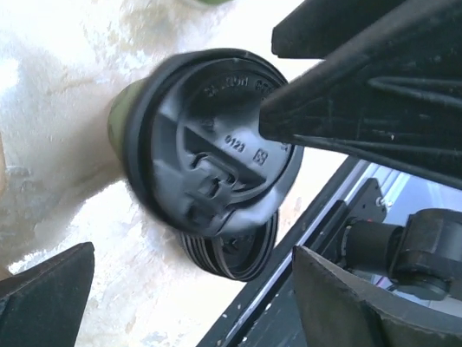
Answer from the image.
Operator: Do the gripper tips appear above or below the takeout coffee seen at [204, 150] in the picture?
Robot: below
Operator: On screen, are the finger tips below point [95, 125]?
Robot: yes
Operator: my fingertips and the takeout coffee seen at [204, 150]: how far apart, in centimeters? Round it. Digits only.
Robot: 4
